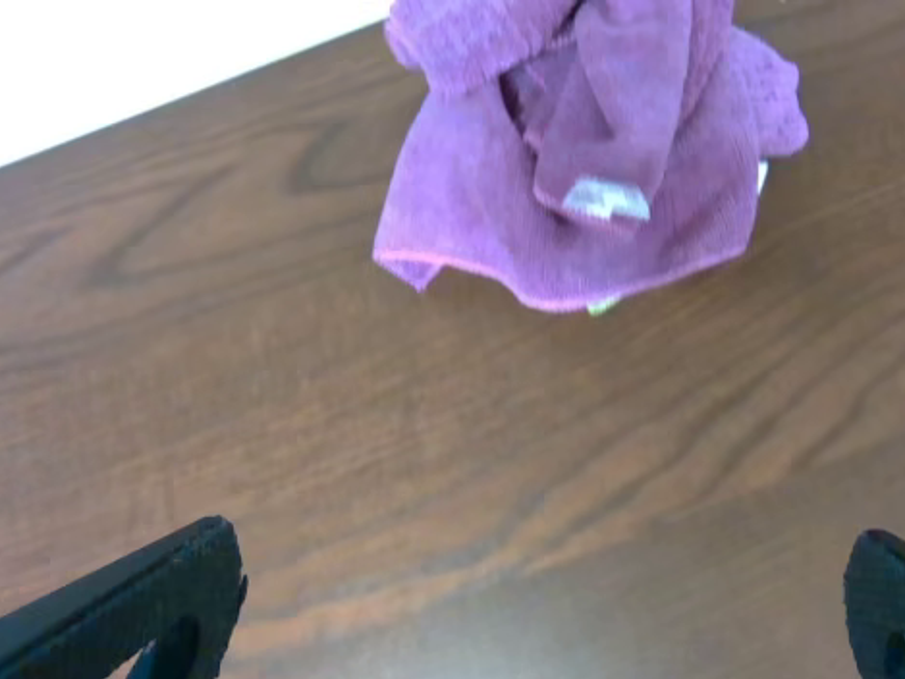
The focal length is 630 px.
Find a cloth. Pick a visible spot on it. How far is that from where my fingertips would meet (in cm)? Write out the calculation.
Where the fingertips would meet: at (536, 574), depth ≈ 9.5 cm
Cloth: at (610, 108), depth ≈ 24.1 cm
Forward = object depth - fingertip depth = 24.1 - 9.5 = 14.6 cm
Right of the fingertips ≈ 2.8 cm
Down from the fingertips ≈ -12.6 cm
Straight-line distance = √(forward² + right² + down²) = √(14.6² + 2.8² + (-12.6)²) = 19.5 cm
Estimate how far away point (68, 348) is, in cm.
36.5
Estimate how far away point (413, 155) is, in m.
0.31
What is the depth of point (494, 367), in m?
0.33
